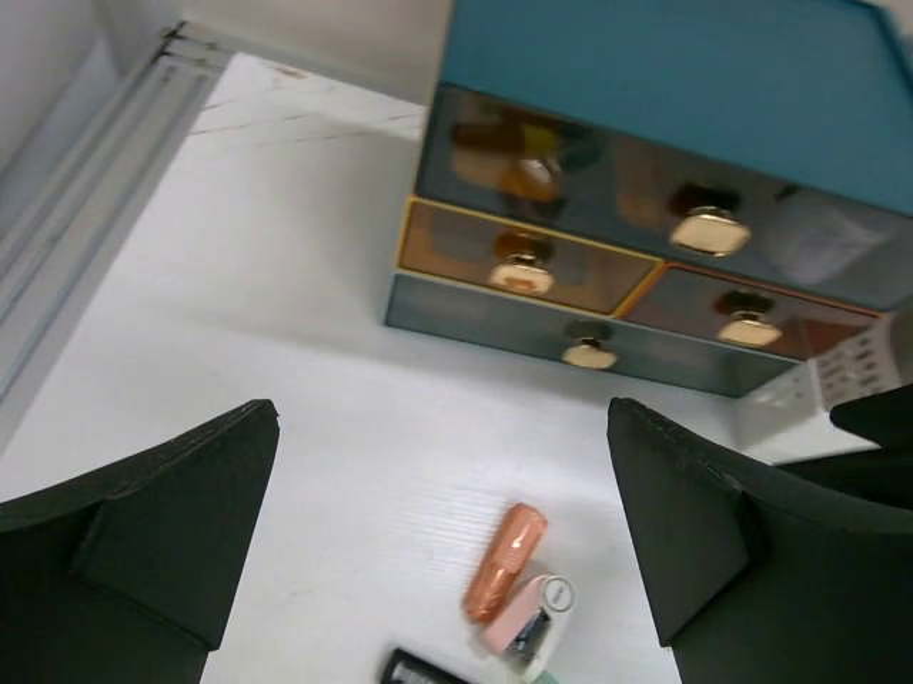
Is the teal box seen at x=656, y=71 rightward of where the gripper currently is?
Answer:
yes
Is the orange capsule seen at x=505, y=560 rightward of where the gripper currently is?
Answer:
yes
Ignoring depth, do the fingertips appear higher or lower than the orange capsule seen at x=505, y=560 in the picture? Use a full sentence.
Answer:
The fingertips are higher in the picture.
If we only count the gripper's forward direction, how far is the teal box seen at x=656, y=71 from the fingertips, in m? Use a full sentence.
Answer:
The approach depth from the fingertips to the teal box seen at x=656, y=71 is about 0.228 m.
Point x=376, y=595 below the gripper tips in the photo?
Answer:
Yes.
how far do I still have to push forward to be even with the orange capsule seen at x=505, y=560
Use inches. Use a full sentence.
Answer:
Depth-wise, along the approach, the orange capsule seen at x=505, y=560 lies in front of the fingers by 1.8 in.
